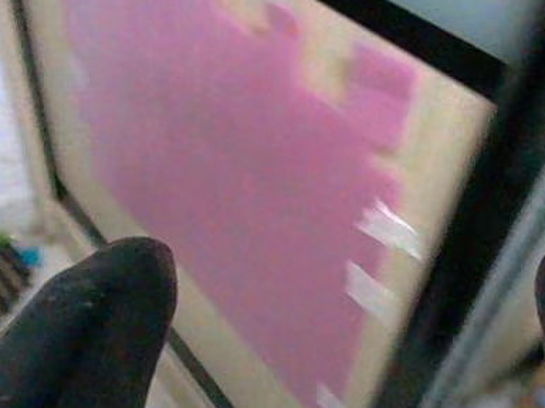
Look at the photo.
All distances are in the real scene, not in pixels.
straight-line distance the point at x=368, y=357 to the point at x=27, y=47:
27.2 inches
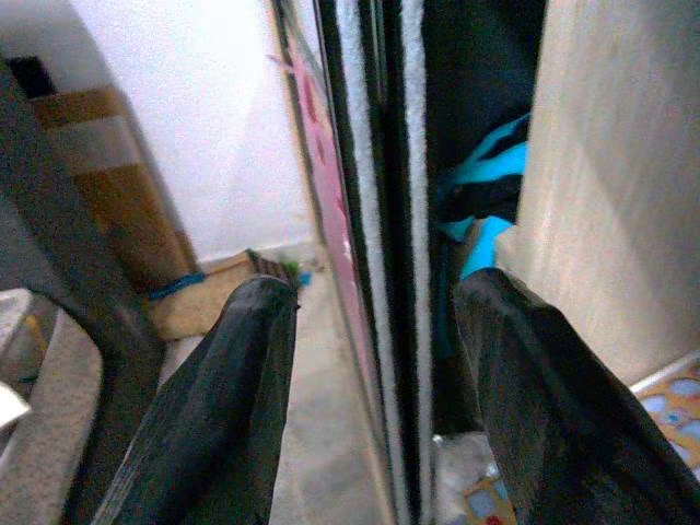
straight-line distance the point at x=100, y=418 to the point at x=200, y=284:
16.9 inches
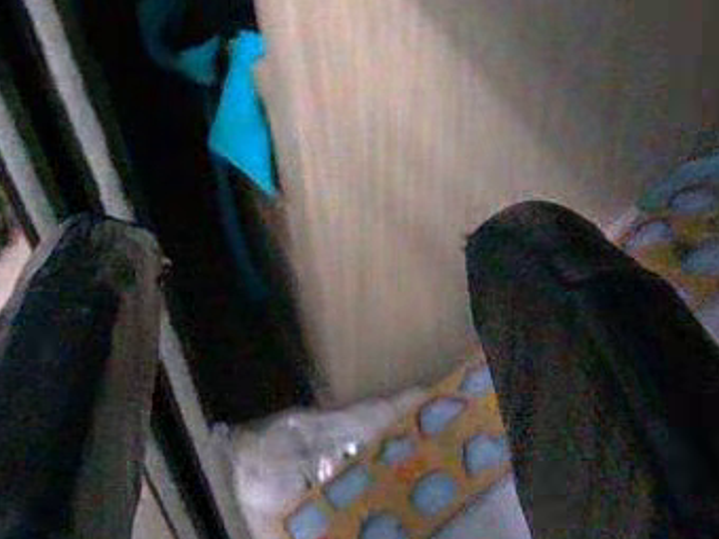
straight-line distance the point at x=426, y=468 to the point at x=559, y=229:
19.4 inches
